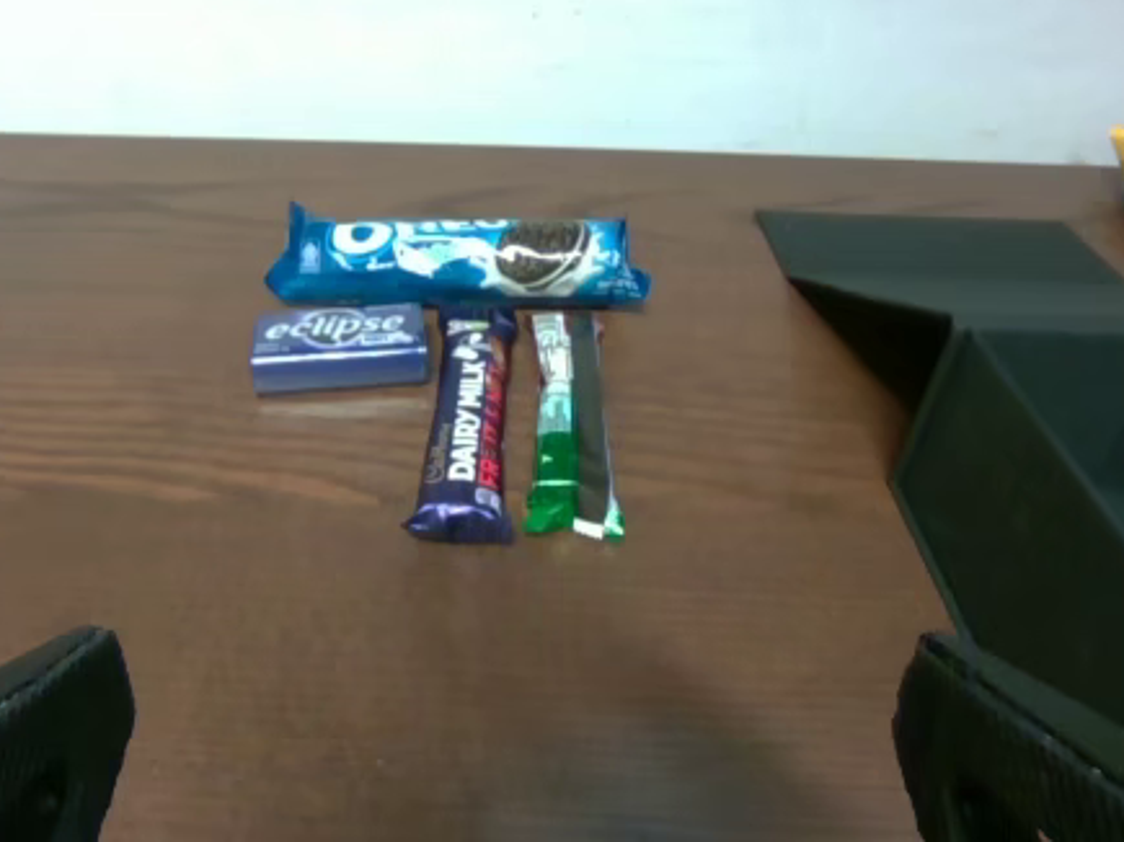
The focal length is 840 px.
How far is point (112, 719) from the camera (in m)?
0.09
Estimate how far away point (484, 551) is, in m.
0.31
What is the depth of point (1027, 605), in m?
0.26
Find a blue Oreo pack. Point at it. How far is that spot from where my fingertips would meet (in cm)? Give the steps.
Where the fingertips would meet: pixel (499, 676), depth ≈ 9.5 cm
Blue Oreo pack: pixel (497, 262), depth ≈ 41.0 cm
Ahead = object depth - fingertip depth = 41.0 - 9.5 = 31.5 cm
Right of the fingertips ≈ -0.4 cm
Down from the fingertips ≈ -9.1 cm
Distance = sqrt(ahead^2 + right^2 + down^2) = sqrt(31.5^2 + (-0.4)^2 + (-9.1)^2) = 32.8 cm
